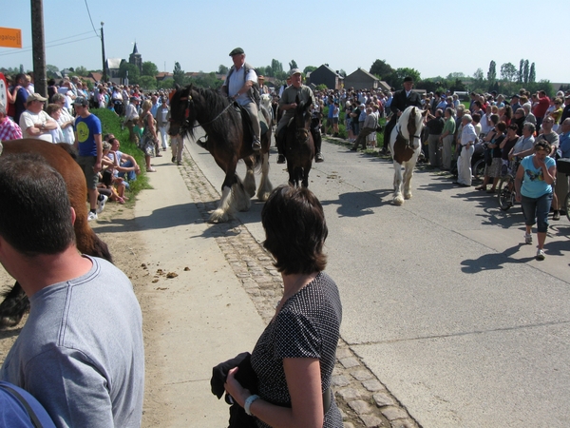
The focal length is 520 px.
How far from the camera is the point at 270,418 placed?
6.75 feet

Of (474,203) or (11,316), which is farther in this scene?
(474,203)

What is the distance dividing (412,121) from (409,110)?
24cm

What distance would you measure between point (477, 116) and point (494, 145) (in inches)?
119

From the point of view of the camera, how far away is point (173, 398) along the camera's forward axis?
396cm

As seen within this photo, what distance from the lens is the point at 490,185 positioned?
546 inches

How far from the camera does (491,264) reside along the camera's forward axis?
7309 millimetres

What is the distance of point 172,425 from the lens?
12.0ft

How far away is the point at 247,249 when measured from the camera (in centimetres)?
795

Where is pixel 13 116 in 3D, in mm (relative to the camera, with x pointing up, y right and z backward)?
(2444, -6806, -12938)

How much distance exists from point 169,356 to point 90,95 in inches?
1059

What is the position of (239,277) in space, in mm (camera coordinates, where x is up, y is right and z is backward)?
(-819, -585, -6684)

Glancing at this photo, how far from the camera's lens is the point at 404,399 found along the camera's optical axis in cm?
398

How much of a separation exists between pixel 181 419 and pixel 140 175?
35.6ft

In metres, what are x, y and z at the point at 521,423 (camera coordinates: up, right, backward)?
(-1.51, 1.70, -3.71)

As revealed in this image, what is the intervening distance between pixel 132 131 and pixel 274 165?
5492mm

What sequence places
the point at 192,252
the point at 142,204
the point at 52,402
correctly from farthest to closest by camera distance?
the point at 142,204 → the point at 192,252 → the point at 52,402

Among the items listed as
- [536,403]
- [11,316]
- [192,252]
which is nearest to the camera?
[536,403]

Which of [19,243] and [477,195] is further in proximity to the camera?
[477,195]

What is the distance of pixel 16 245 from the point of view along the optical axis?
5.05 ft

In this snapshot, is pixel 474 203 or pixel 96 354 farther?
pixel 474 203

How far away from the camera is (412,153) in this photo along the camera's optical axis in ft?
37.6

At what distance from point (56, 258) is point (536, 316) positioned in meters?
5.31
